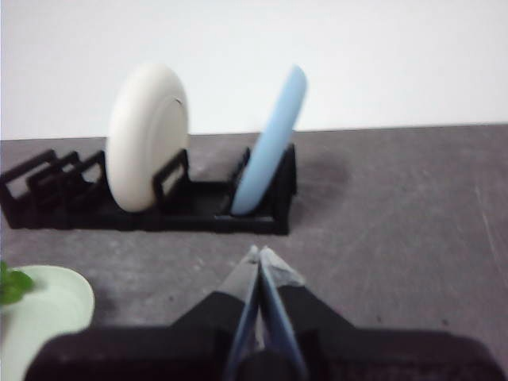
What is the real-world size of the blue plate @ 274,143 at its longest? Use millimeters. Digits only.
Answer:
176
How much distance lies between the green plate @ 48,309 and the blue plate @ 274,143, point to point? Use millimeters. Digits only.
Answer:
281
